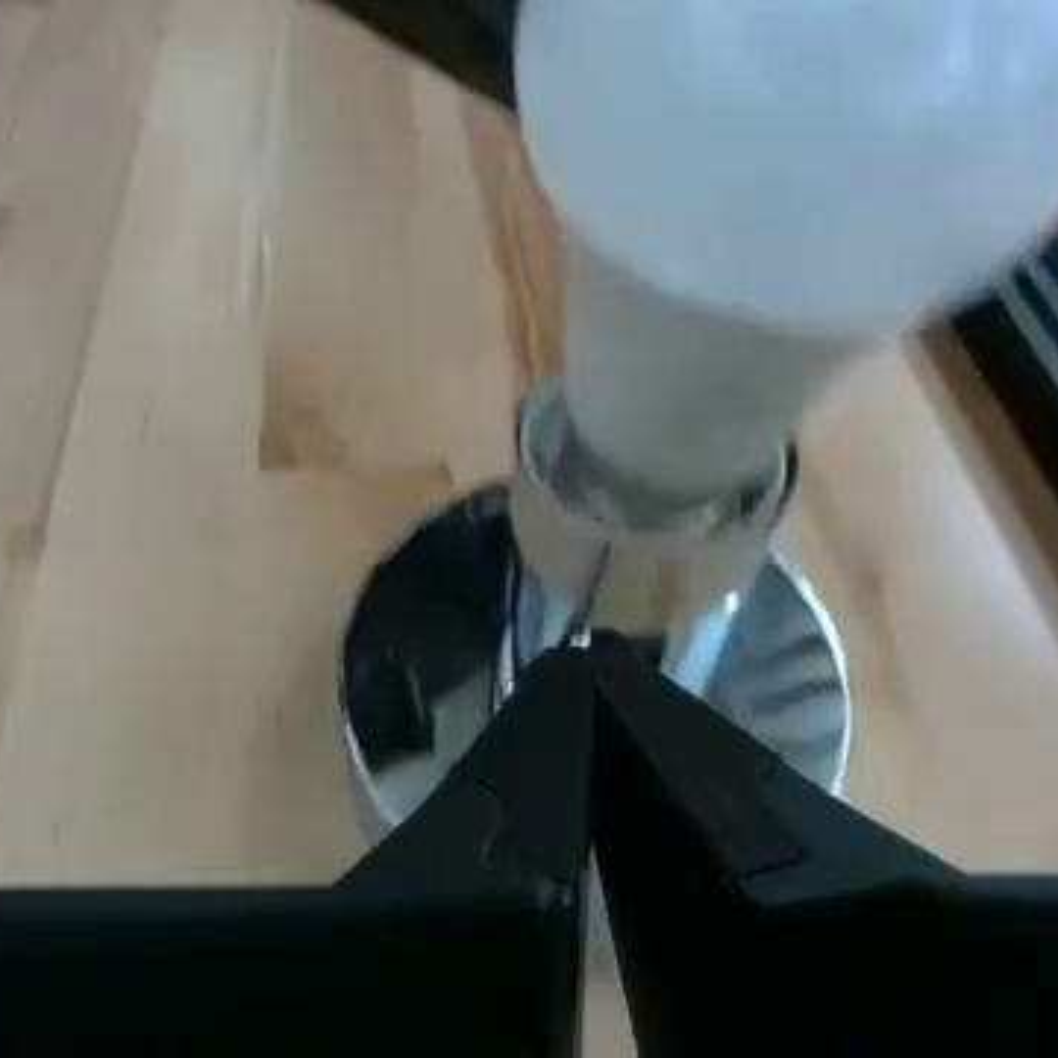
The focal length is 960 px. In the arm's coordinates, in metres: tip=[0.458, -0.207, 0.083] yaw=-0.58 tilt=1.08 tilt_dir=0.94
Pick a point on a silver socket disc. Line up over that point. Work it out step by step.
Silver socket disc: at (424, 636)
Spot straight below the gripper: (533, 917)
Offset right in the picture ≈ -0.022 m
Offset up in the picture ≈ 0.043 m
Picture right, in the arm's axes = (cos(yaw), sin(yaw)) = (cos(-0.58), sin(-0.58)) = (0.836, -0.548)
Picture up, in the arm's axes = (-sin(yaw), cos(yaw)) = (0.548, 0.836)
Move = offset right · picture right + offset up · picture up = -0.022 · (0.836, -0.548) + 0.043 · (0.548, 0.836) = (0.005, 0.048) m
New position = tip + move = (0.458, -0.207) + (0.005, 0.048) = (0.463, -0.159) m
Length of the move = √(0.005² + 0.048²) = 0.048 m
Lined up before moving (within 0.02 m)? 0.048 ≥ 0.02, so no
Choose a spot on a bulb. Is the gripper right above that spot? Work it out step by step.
Bulb: at (809, 157)
Spot straight below the gripper: (533, 917)
Offset right in the picture ≈ 0.009 m
Offset up in the picture ≈ 0.019 m
Picture right, in the arm's axes = (cos(yaw), sin(yaw)) = (cos(-0.58), sin(-0.58)) = (0.836, -0.548)
Picture up, in the arm's axes = (-sin(yaw), cos(yaw)) = (0.548, 0.836)
Move = offset right · picture right + offset up · picture up = 0.009 · (0.836, -0.548) + 0.019 · (0.548, 0.836) = (0.018, 0.011) m
New position = tip + move = (0.458, -0.207) + (0.018, 0.011) = (0.476, -0.196) m
Length of the move = √(0.018² + 0.011²) = 0.021 m
Lined up (within 0.02 m)? 0.021 ≥ 0.02, so no
